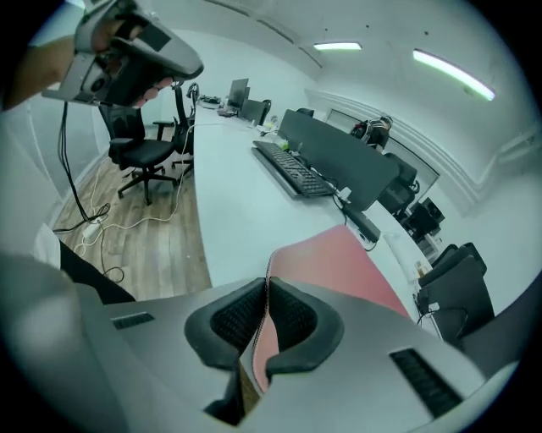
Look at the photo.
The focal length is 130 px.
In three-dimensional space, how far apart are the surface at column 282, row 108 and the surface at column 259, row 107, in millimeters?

About 3335 millimetres

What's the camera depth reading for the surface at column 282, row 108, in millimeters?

About 3395 millimetres

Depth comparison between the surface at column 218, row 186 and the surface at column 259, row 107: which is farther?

The surface at column 259, row 107

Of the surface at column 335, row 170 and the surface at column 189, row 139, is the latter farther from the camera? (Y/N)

Y

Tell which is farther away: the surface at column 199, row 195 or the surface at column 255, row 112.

The surface at column 255, row 112

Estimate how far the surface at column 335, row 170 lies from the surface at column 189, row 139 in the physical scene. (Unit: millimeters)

About 1380 millimetres

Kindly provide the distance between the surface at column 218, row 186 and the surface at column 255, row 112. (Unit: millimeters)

About 1254 millimetres

